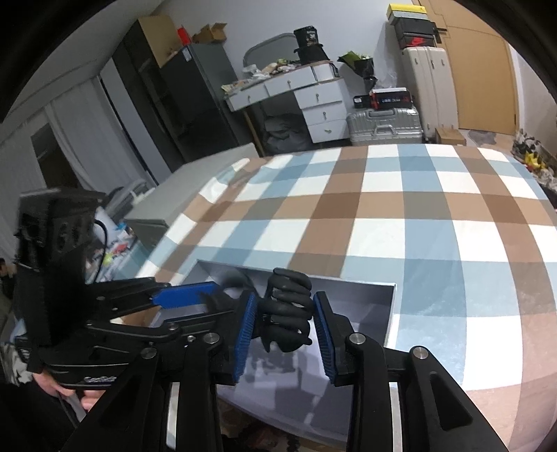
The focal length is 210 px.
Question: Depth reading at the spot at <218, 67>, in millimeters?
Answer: 1467

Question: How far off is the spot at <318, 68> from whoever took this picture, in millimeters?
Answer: 1127

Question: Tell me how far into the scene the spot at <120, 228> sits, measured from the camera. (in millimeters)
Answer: 918

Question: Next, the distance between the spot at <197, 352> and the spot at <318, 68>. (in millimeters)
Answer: 1662

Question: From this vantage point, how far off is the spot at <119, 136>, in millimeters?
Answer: 2188

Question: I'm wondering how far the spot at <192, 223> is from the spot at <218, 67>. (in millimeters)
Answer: 1965

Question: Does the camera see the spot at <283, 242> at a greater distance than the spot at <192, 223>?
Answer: no

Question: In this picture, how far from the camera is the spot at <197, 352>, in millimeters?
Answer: 67

